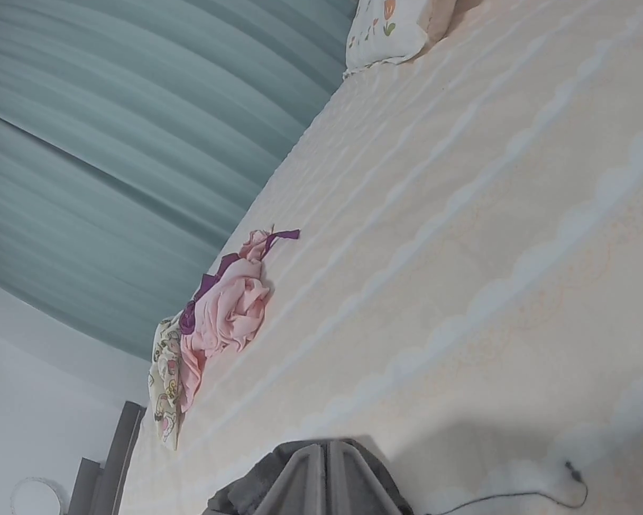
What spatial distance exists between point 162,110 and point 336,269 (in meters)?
1.524

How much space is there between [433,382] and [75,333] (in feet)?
10.299

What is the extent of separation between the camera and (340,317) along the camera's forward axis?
0.717ft

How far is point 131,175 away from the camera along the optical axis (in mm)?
1419

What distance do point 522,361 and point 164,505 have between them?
1.923 ft

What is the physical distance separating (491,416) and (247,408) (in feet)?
0.825

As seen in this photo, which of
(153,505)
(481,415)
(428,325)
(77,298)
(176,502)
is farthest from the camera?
(77,298)

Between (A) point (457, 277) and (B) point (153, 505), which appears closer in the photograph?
(A) point (457, 277)

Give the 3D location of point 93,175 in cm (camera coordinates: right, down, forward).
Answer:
(-137.5, -55.6, 137.4)

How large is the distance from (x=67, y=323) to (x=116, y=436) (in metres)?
1.179

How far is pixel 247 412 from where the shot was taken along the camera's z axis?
0.857 ft

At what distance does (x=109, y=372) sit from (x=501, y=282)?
3.004m

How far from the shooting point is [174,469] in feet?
1.196

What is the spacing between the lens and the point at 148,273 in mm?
1792

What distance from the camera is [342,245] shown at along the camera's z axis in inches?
11.08

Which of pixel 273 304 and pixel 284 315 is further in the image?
pixel 273 304

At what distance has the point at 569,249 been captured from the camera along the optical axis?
0.100 meters

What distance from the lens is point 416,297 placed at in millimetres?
164

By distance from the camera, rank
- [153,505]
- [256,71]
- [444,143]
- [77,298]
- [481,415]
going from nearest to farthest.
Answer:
1. [481,415]
2. [444,143]
3. [153,505]
4. [256,71]
5. [77,298]

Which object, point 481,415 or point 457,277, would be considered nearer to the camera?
point 481,415

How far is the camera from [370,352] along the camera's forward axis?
0.556 ft

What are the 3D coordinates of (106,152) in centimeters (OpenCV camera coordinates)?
(-122.7, -65.6, 132.1)

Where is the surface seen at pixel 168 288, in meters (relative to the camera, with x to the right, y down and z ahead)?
(-1.141, 0.203, 1.882)
